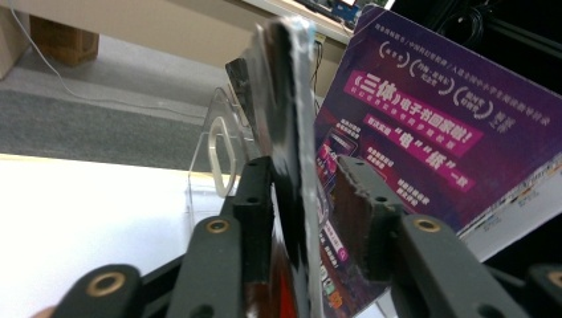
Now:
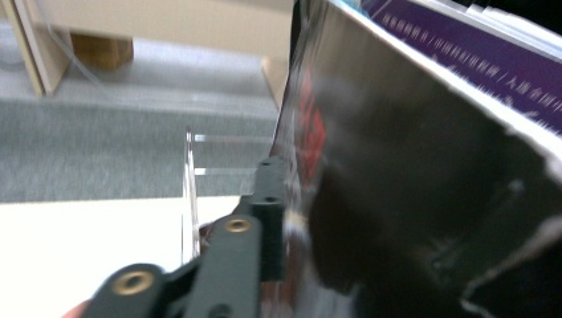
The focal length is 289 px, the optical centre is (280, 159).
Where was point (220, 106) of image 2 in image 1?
[185, 115]
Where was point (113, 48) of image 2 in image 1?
[77, 44]
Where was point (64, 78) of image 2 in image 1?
[15, 66]
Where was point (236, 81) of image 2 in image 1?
[202, 93]
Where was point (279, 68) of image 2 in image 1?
hidden
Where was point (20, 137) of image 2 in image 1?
out of view
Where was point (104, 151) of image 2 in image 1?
[58, 146]
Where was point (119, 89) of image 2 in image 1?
[80, 86]
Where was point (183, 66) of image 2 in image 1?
[149, 73]
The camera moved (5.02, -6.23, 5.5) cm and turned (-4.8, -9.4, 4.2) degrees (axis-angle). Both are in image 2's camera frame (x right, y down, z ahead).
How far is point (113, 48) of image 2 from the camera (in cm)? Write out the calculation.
In image 1: (77, 44)
Lens distortion: small
Corrected for the turn = (77, 44) rotated by (4.8, 9.4, -4.2) degrees = (128, 40)
Shift in x = 128 - 113 = 15 px
Pixels from centre = 128 - 280 = -152 px
Depth = (focal length × move right - pixels from centre × move ahead) / shift = (289 × 5.02 - (-152) × 5.5) / 15 = (1450.78 - (-836)) / 15 = 2286.78 / 15 = 152.5 cm
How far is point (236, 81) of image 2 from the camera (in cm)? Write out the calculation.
In image 1: (202, 93)
Lens distortion: small
Corrected for the turn = (202, 93) rotated by (4.8, 9.4, -4.2) degrees = (245, 74)
Shift in x = 245 - 236 = 9 px, too small to triangulate
Estimated depth ≈ 189.6 cm
